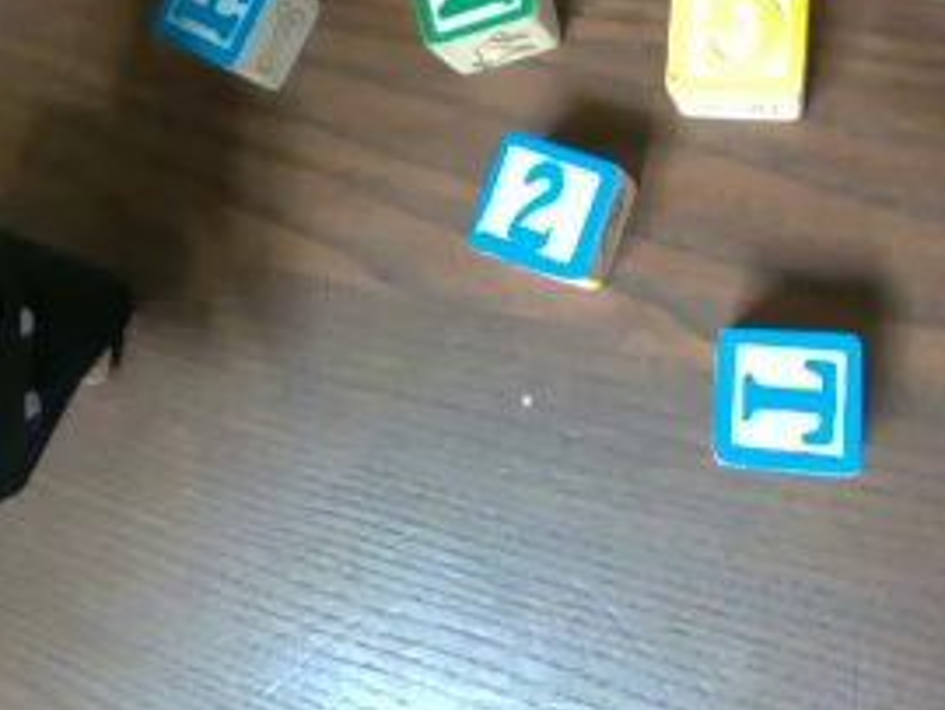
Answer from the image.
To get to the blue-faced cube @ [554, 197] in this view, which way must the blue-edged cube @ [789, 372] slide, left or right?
left
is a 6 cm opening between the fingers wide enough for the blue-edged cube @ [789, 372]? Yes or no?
yes
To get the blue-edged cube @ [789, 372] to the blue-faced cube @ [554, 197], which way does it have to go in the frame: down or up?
up
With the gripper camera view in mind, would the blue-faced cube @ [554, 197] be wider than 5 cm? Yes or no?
no
